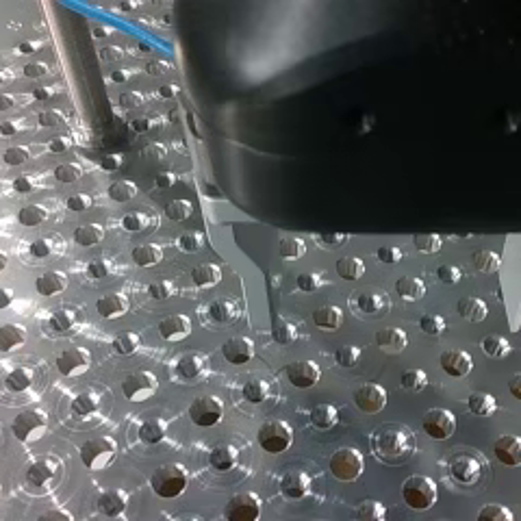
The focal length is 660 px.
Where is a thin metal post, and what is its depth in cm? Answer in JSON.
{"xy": [103, 131], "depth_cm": 22.6}
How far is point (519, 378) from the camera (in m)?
0.19
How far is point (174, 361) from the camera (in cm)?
18.6
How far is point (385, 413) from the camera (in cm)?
18.2
